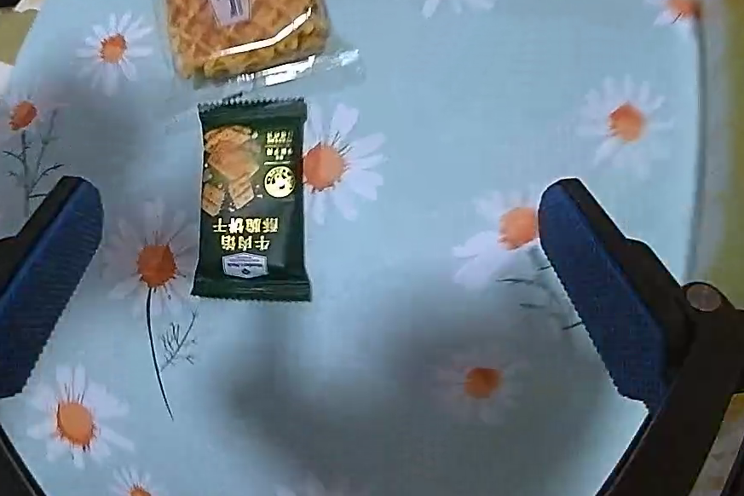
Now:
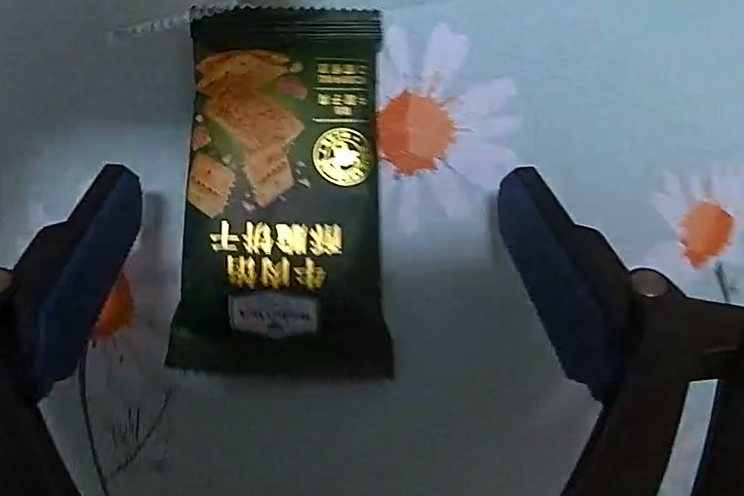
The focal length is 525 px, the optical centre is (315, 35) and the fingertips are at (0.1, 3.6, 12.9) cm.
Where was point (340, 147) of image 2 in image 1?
[278, 177]
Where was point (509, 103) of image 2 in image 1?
[380, 147]
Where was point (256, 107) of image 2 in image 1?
[234, 158]
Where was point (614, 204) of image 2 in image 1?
[447, 207]
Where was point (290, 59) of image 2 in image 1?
[252, 130]
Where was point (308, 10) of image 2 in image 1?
[262, 102]
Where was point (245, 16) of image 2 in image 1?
[227, 108]
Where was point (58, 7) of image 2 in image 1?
[123, 104]
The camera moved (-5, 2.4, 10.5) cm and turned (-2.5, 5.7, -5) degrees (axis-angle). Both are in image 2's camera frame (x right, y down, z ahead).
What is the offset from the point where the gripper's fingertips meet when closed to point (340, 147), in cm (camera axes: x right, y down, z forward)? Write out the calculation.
Same point in image 1: (278, 177)
Lens distortion: small
Without the rotation = (278, 177) rotated by (2.5, -5.7, 5) degrees = (214, 148)
Shift in x = 214 - 340 = -126 px
Pixels from centre = 214 - 315 = -101 px
Depth = (focal length * move right - pixels from centre * move ahead) / shift = (525 * (-5) - (-101) * 10.5) / (-126) = (-2625 - (-1060.5)) / (-126) = -1564.5 / (-126) = 12.4 cm
Right of the camera = (x - centre x) * depth / focal length = (340 - 315) * 12.4 / 525 = 0.6 cm
Down from the camera = (y - centre y) * depth / focal length = (147 - 35) * 12.4 / 525 = 2.6 cm
From the fingertips = (right, down, depth) - fingertips = (0.6, 2.6, 12.4) - (0.1, 3.6, 12.9) = (0.5, -1.0, -0.5) cm
Would closing now pinch that exact spot? maybe
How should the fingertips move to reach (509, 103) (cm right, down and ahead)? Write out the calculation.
Same point in image 1: (380, 147)
Lens distortion: small
Without the rotation = (380, 147) rotated by (2.5, -5.7, 5) degrees = (318, 126)
Shift in x = 318 - 509 = -191 px
Pixels from centre = 318 - 315 = 3 px
Depth = (focal length * move right - pixels from centre * move ahead) / shift = (525 * (-5) - 3 * 10.5) / (-191) = (-2625 - 31.5) / (-191) = -2656.5 / (-191) = 13.9 cm
Right of the camera ≈ 5.4 cm
Down from the camera ≈ 1.9 cm
From the fingertips = (right, down, depth) - fingertips = (5.4, 1.9, 13.9) - (0.1, 3.6, 12.9) = (5.3, -1.7, 1.0) cm
Would closing now pinch that exact spot? no
